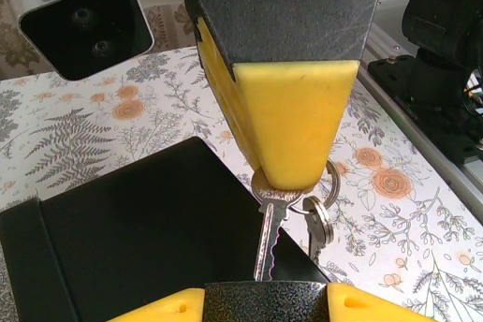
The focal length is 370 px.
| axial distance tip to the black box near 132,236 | 3.8 cm. |
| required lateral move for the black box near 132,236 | Left. |
